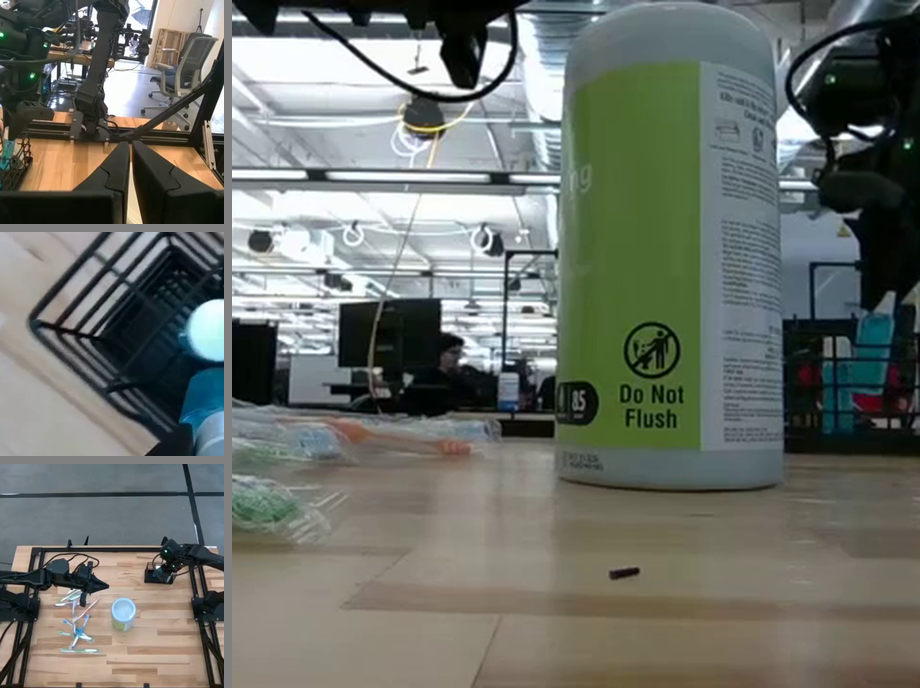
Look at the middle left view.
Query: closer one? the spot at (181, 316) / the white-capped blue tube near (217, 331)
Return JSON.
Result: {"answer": "white-capped blue tube near (217, 331)"}
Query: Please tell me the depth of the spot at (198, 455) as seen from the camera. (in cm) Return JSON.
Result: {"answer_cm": 8.7}
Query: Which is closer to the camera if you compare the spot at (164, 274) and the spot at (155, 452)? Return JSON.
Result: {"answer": "spot at (155, 452)"}
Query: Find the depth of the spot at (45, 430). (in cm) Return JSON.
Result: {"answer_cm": 25.0}
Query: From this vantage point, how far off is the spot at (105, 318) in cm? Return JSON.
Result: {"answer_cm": 21.8}
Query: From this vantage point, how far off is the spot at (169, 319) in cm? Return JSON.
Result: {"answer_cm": 22.9}
